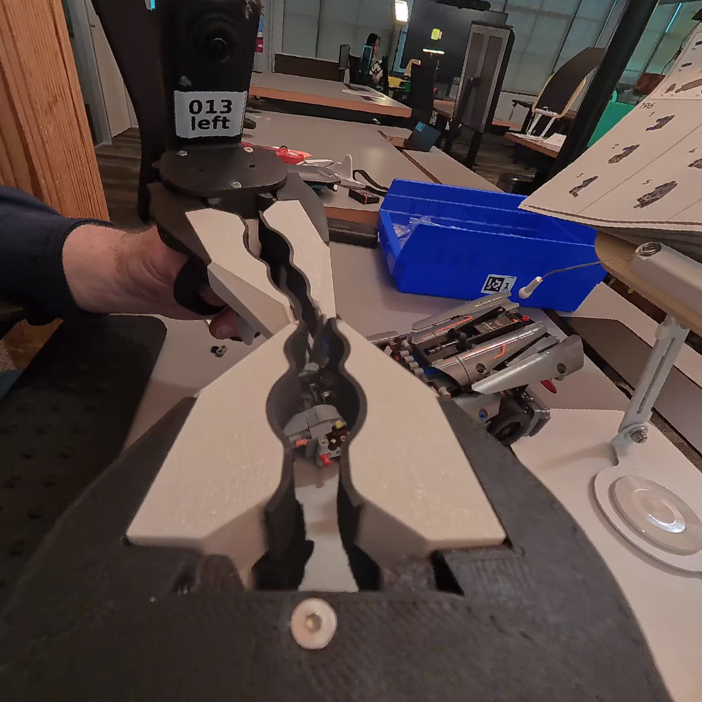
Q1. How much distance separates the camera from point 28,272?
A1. roughly 0.280 m

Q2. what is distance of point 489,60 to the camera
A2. roughly 1.451 m

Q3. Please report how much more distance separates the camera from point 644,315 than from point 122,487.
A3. roughly 0.560 m

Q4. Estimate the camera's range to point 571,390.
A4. roughly 0.439 m

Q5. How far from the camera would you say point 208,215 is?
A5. roughly 0.193 m

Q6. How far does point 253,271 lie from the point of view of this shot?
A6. roughly 0.173 m

